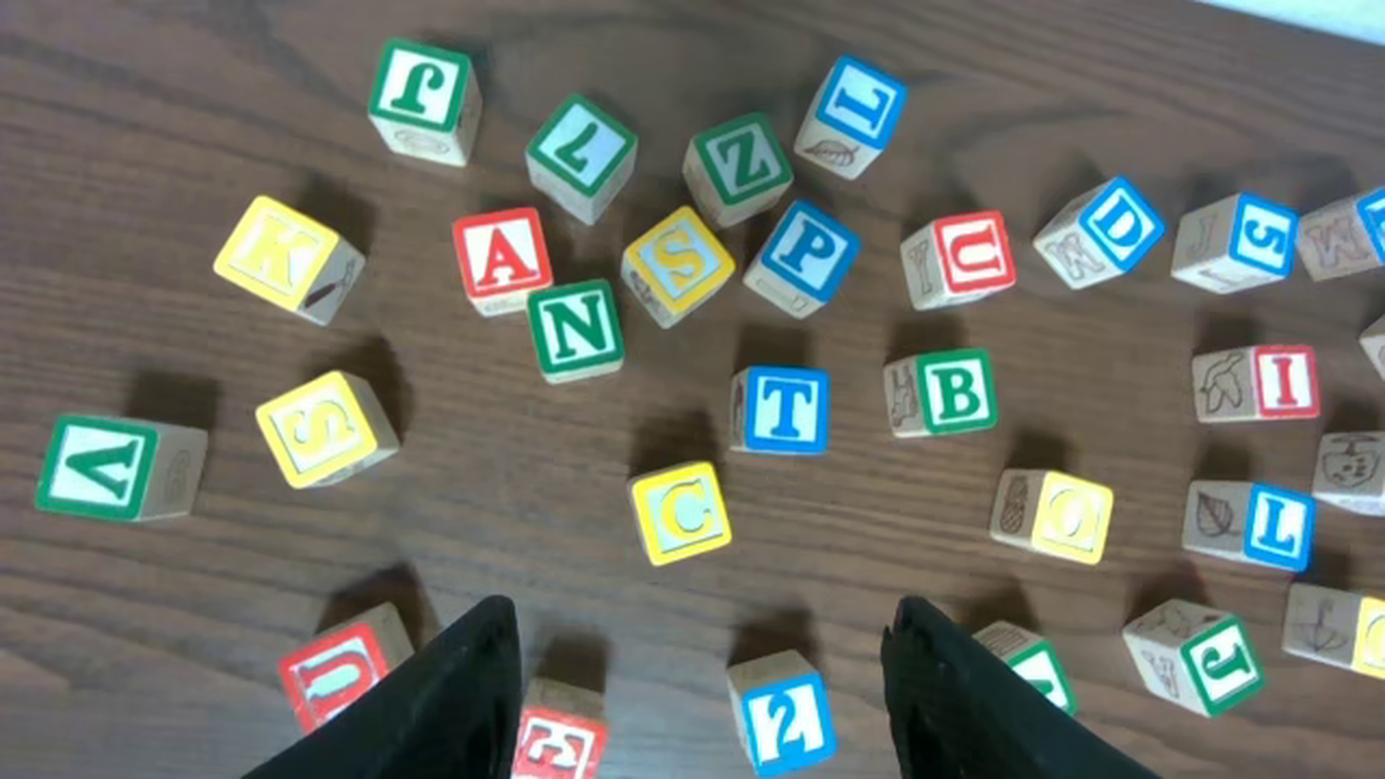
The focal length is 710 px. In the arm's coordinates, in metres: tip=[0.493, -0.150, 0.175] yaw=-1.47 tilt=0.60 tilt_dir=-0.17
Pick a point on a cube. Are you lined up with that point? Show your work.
Cube: pixel (122, 464)
Going straight down, the gripper lands at: (612, 535)
Error right in the image ≈ -0.155 m
Error up in the image ≈ 0.025 m
Image right, in the arm's axes = (cos(yaw), sin(yaw)) = (cos(-1.47), sin(-1.47)) = (0.101, -0.995)
Image up, in the arm's axes = (-sin(yaw), cos(yaw)) = (0.995, 0.101)
Move = error right × image right + error up × image up = -0.155 × (0.101, -0.995) + 0.025 × (0.995, 0.101) = (0.009, 0.157) m
Target = tip + move = (0.493, -0.150) + (0.009, 0.157) = (0.502, 0.007) m
Length of the move = √(0.009² + 0.157²) = 0.157 m
Lined up (within 0.02 m)? 0.157 ≥ 0.02, so no
